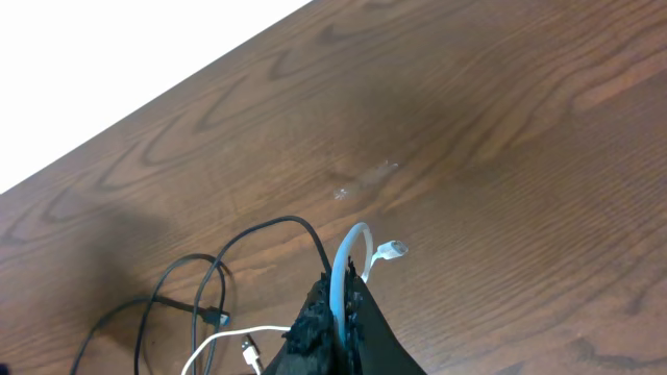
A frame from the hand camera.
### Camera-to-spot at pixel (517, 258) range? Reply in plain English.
Close to 325 mm.

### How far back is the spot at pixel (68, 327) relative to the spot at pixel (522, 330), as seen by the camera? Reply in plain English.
My estimate is 160 mm.

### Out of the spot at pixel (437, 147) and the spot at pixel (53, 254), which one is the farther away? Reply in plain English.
The spot at pixel (53, 254), I'd say.

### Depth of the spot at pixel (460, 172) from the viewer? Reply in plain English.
About 367 mm.

